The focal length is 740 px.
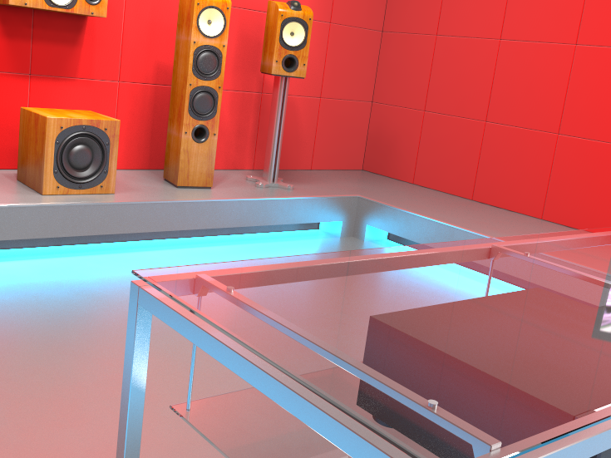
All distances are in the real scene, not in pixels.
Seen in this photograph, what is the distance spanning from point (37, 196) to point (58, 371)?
131cm

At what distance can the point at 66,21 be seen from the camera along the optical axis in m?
3.77

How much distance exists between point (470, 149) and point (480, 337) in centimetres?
394

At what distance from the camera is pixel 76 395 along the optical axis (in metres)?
2.06

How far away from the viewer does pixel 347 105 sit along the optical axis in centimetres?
519

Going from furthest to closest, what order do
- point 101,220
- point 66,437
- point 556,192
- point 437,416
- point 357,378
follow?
1. point 556,192
2. point 101,220
3. point 66,437
4. point 357,378
5. point 437,416

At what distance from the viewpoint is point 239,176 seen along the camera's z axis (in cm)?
449

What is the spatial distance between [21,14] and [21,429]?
97.7 inches

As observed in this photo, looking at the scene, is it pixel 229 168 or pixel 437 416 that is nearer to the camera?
pixel 437 416

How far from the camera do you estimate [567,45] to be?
13.7 ft

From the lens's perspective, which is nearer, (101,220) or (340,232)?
(101,220)

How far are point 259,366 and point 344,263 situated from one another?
42 centimetres

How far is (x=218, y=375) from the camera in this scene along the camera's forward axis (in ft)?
7.59

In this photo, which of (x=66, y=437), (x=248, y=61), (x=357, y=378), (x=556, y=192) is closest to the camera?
(x=357, y=378)

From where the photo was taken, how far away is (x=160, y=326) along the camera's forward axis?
264cm

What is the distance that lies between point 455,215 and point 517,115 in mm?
799

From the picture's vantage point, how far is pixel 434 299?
3.42 feet

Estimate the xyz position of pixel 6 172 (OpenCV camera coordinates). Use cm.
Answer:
(-153, -29, 370)

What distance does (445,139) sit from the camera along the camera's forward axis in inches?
191

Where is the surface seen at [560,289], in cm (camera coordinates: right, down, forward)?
(40, 9, 118)

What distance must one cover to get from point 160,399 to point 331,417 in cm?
151

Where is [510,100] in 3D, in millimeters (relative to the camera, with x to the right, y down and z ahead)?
(1230, -774, 4469)
